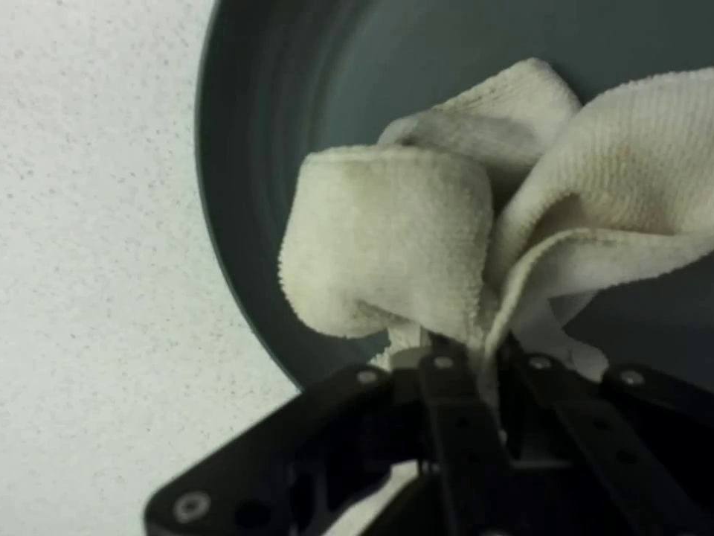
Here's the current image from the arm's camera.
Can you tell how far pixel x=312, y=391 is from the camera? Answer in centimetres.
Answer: 11.6 centimetres
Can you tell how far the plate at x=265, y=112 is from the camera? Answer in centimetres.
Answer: 20.3 centimetres
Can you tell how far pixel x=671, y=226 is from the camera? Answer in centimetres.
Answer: 14.6 centimetres
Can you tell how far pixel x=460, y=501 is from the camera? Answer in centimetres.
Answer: 7.7 centimetres
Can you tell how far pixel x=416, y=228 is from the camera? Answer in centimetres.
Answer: 14.9 centimetres
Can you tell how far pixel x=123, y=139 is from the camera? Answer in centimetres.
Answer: 24.7 centimetres
